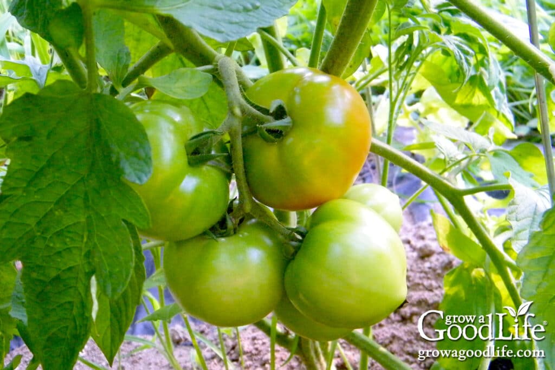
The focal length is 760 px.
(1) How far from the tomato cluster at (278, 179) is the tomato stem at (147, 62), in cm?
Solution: 11.2
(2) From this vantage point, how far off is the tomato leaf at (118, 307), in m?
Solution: 0.351
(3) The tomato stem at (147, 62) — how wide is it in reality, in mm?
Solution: 8
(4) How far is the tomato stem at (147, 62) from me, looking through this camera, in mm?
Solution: 427
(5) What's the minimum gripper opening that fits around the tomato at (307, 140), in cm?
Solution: 6.9
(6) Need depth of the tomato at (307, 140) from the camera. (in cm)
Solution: 37.3
